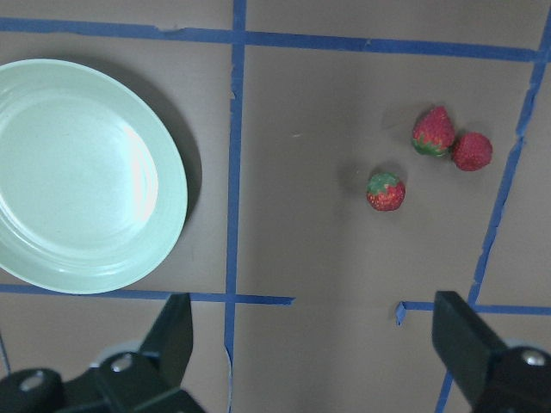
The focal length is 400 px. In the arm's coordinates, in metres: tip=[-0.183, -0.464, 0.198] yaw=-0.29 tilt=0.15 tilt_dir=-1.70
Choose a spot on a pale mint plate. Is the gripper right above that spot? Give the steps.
Pale mint plate: at (95, 189)
Spot straight below the gripper: (294, 169)
Error right in the picture ≈ -0.171 m
Error up in the picture ≈ -0.012 m
Picture right, in the arm's axes = (cos(yaw), sin(yaw)) = (cos(-0.29), sin(-0.29)) = (0.958, -0.286)
Picture up, in the arm's axes = (-sin(yaw), cos(yaw)) = (0.286, 0.958)
Move = error right × picture right + error up × picture up = -0.171 × (0.958, -0.286) + (-0.012) × (0.286, 0.958) = (-0.167, 0.037) m
Target = tip + move = (-0.183, -0.464) + (-0.167, 0.037) = (-0.350, -0.427) m
Length of the move = √((-0.167)² + 0.037²) = 0.171 m
Lined up (within 0.02 m)? 0.171 ≥ 0.02, so no
